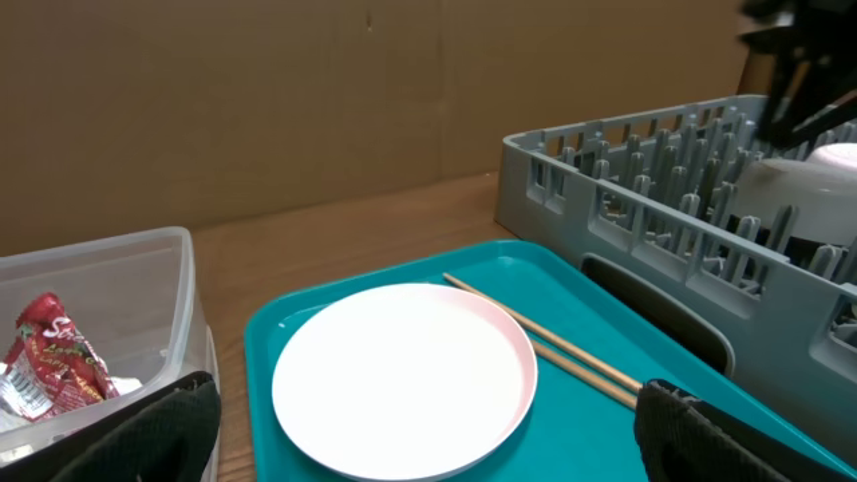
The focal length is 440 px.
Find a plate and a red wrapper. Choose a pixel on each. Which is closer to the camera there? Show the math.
Plate: pixel (403, 388), depth ≈ 31.0 cm
Red wrapper: pixel (58, 380), depth ≈ 24.4 cm
Depths: 24.4 < 31.0
Closer: red wrapper
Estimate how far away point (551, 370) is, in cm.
32.9
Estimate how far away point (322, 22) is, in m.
0.519
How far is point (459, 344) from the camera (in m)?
0.346
